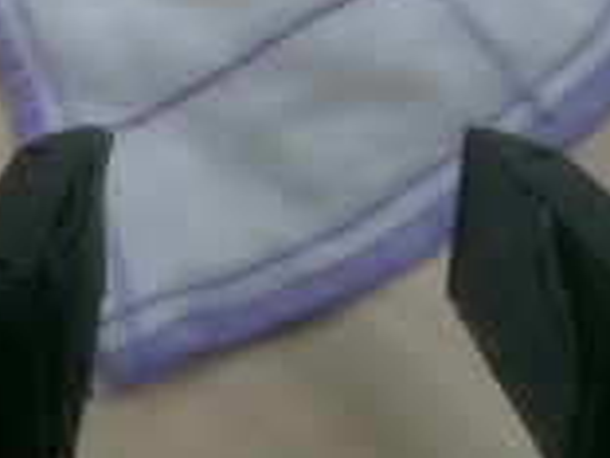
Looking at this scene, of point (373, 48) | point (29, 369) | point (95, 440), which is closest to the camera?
point (29, 369)

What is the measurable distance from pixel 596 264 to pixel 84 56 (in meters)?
0.114

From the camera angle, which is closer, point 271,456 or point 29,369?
point 29,369

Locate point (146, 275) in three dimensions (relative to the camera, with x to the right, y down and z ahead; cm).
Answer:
(-2.8, 0.8, 14.6)

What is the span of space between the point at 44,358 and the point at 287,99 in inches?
3.80

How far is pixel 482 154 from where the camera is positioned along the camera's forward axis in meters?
0.097

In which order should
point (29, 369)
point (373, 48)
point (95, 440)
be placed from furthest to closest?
point (373, 48), point (95, 440), point (29, 369)

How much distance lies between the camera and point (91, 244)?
0.084 m

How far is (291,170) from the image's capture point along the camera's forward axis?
0.505 feet

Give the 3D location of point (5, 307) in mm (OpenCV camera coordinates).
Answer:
(-24, 6, 67)

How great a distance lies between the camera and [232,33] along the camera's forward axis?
6.39 inches

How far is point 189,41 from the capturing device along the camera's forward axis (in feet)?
0.530

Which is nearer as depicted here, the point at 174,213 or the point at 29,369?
the point at 29,369

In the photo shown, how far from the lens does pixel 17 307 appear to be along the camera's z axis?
67 mm

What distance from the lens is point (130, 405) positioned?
141 millimetres

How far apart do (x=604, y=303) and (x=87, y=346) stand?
1.83 inches

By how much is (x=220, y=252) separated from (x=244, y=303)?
0.033ft

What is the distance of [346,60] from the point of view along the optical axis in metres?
0.161

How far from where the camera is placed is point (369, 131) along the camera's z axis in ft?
0.513

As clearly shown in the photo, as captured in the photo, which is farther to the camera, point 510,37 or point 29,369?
point 510,37

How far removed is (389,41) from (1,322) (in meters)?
0.112

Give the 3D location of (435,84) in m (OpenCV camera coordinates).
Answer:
(0.024, -0.027, 0.160)
